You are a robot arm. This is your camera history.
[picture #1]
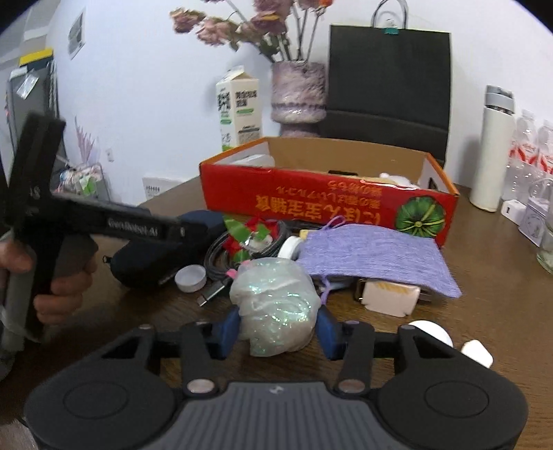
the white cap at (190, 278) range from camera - 22.1 cm.
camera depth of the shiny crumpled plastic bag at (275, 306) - 12.9 cm.
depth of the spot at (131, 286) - 21.4 cm.
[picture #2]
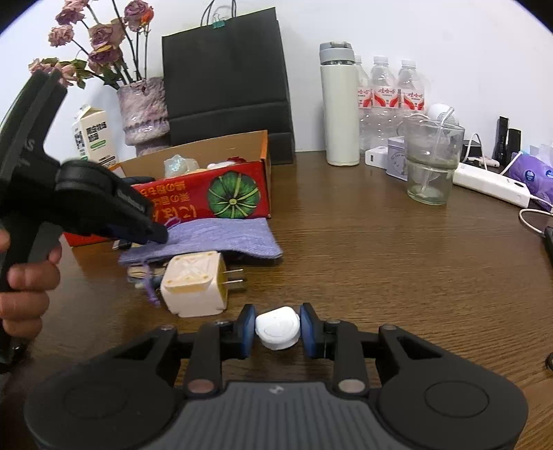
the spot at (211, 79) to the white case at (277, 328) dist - 47.9 cm.
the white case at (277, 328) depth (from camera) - 12.1 cm.
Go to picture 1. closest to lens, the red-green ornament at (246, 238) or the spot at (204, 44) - The red-green ornament at (246, 238).
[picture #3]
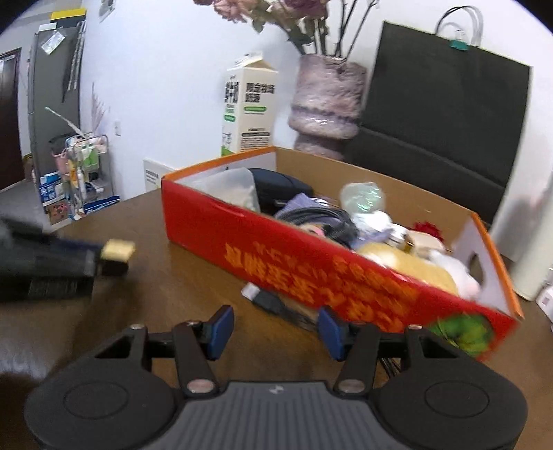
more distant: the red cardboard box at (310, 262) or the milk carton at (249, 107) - The milk carton.
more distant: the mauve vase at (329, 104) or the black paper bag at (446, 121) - The mauve vase.
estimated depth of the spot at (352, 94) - 35.6 cm.
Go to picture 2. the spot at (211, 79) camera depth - 40.4 cm.
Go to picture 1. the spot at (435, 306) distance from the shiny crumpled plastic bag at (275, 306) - 15.3 cm.
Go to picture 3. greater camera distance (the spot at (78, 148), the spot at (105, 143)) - The spot at (105, 143).
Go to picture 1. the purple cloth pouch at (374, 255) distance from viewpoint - 19.8 cm.
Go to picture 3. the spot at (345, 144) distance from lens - 41.8 cm.
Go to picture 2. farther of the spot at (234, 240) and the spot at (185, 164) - The spot at (185, 164).
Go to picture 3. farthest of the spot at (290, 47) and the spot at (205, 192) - The spot at (290, 47).
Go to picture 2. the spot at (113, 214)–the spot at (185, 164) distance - 26.9 cm.
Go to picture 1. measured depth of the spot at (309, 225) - 29.4 cm.
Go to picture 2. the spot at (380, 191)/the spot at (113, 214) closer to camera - The spot at (113, 214).
